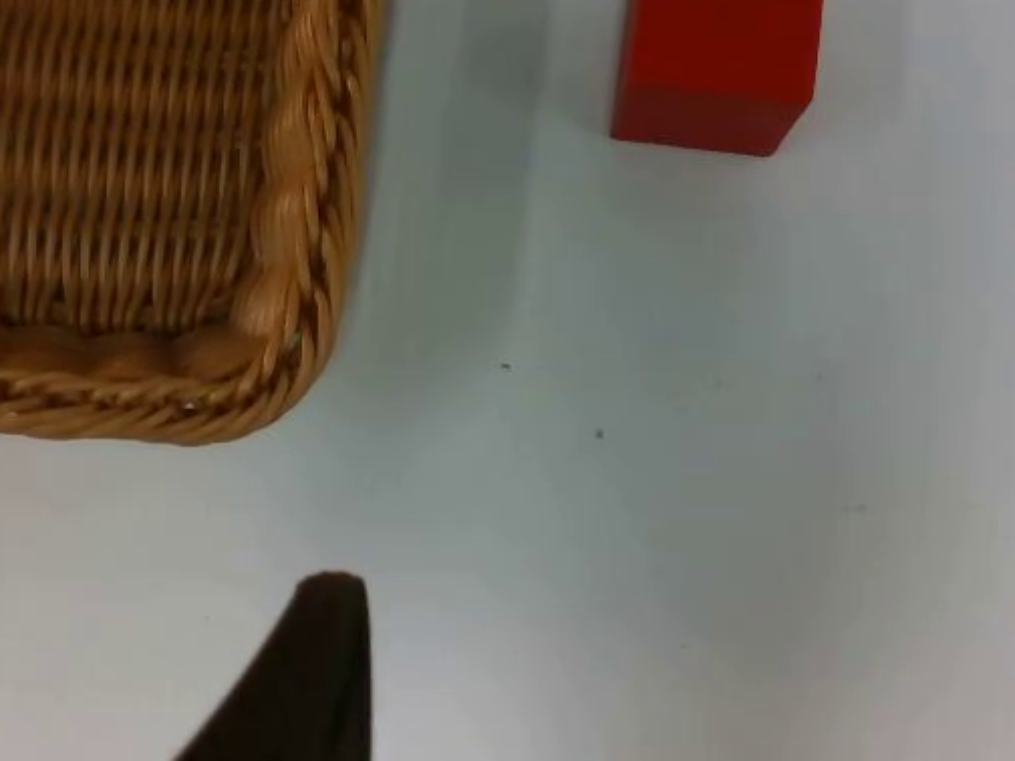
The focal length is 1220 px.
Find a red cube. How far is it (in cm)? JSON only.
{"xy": [721, 29], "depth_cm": 33.3}
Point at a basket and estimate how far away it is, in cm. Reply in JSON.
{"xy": [309, 111], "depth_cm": 32.5}
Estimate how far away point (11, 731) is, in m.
0.35
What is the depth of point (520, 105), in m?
0.38
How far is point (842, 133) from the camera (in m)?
0.38
